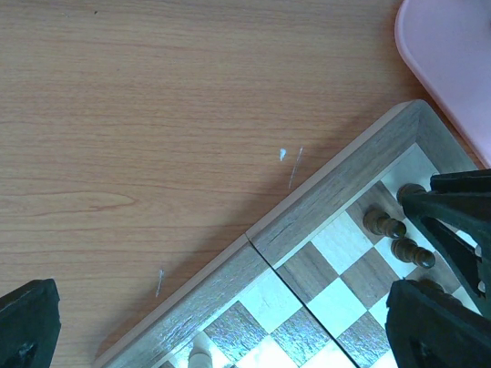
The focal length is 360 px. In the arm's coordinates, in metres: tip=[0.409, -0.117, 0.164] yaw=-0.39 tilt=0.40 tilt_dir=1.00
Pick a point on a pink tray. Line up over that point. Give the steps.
Pink tray: pixel (447, 42)
Spot straight below the gripper: (207, 215)
Gap right in the image ≈ 0.167 m
Gap up in the image ≈ 0.120 m
Image right, in the arm's axes = (cos(yaw), sin(yaw)) = (cos(-0.39), sin(-0.39)) = (0.925, -0.380)
Image up, in the arm's axes = (-sin(yaw), cos(yaw)) = (0.380, 0.925)
Move = gap right * image right + gap up * image up = 0.167 * (0.925, -0.380) + 0.120 * (0.380, 0.925) = (0.200, 0.048) m
Target = tip + move = (0.409, -0.117) + (0.200, 0.048) = (0.609, -0.069) m
Distance to move = sqrt(0.200^2 + 0.048^2) = 0.206 m
Lined up before moving (within 0.02 m)? 0.206 >= 0.02, so no
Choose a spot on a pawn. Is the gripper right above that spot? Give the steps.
Pawn: pixel (404, 249)
Spot straight below the gripper: (207, 215)
Gap right in the image ≈ 0.119 m
Gap up in the image ≈ -0.016 m
Image right, in the arm's axes = (cos(yaw), sin(yaw)) = (cos(-0.39), sin(-0.39)) = (0.925, -0.380)
Image up, in the arm's axes = (-sin(yaw), cos(yaw)) = (0.380, 0.925)
Move = gap right * image right + gap up * image up = 0.119 * (0.925, -0.380) + (-0.016) * (0.380, 0.925) = (0.104, -0.060) m
Target = tip + move = (0.409, -0.117) + (0.104, -0.060) = (0.513, -0.177) m
Distance to move = sqrt(0.104^2 + (-0.060)^2) = 0.120 m
Lined up (within 0.02 m)? 0.120 >= 0.02, so no
